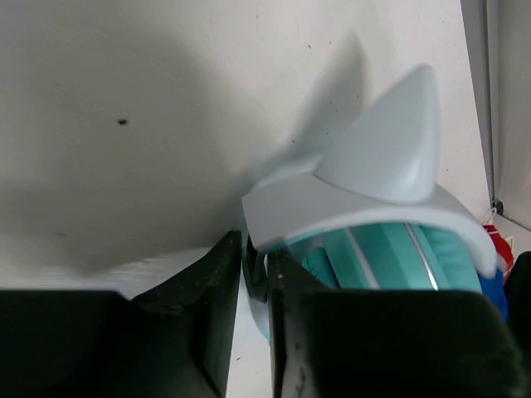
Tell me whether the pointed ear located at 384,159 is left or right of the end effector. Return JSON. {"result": "right"}
